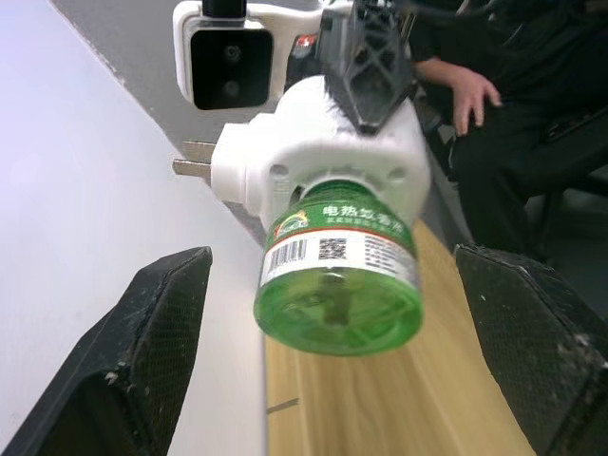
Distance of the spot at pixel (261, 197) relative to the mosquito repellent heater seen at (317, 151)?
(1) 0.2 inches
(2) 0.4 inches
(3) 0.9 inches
(3)
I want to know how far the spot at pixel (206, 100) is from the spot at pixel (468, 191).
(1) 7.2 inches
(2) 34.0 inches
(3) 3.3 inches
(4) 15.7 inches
(2)
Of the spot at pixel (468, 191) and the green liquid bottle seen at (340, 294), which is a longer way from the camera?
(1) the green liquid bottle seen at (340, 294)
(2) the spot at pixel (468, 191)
(2)
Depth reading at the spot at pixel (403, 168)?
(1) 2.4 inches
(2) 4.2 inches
(2)
